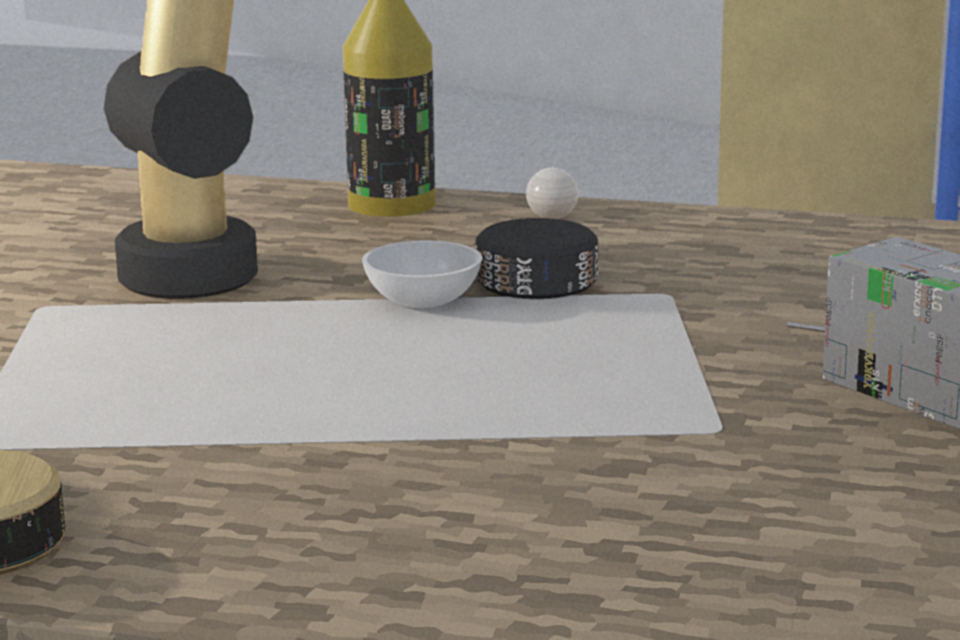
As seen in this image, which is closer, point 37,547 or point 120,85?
point 37,547

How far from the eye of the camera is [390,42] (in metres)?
1.481

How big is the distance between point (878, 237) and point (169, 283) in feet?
1.719

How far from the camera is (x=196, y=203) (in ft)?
4.388

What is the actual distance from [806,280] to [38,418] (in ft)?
1.773

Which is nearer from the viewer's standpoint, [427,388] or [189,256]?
[427,388]

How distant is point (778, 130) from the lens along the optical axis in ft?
8.885

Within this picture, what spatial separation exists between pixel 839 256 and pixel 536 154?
147.24 inches

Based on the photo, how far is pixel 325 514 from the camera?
3.309 feet

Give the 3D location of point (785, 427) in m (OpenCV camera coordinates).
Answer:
(0.174, 0.061, 1.111)

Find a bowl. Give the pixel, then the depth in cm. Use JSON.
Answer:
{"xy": [422, 262], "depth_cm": 135.4}

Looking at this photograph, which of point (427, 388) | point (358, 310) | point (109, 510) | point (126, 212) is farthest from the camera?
point (126, 212)

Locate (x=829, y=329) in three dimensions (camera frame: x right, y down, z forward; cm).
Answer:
(20.9, 0.6, 116.8)

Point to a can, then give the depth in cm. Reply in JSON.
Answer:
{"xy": [537, 258], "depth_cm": 131.3}

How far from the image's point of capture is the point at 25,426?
1124 millimetres

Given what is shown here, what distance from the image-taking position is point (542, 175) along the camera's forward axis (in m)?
1.492

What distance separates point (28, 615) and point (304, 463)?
207mm

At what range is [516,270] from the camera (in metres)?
1.319

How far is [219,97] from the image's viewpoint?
131.1 cm
